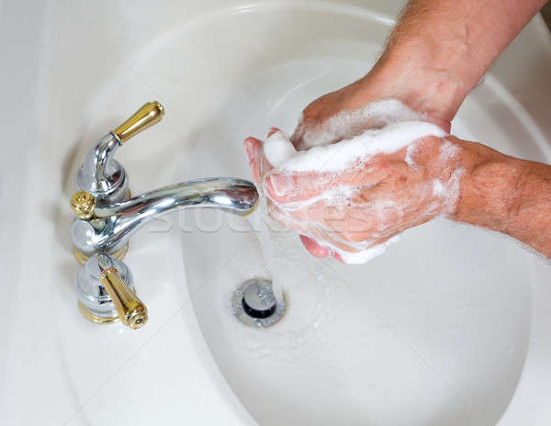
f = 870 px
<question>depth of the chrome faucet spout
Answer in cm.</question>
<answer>67.5</answer>
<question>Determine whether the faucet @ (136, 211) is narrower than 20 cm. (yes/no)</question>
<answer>yes</answer>
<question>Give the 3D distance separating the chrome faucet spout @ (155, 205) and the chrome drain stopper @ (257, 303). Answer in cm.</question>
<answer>21.4</answer>
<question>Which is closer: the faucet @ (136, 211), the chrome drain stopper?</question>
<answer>faucet</answer>
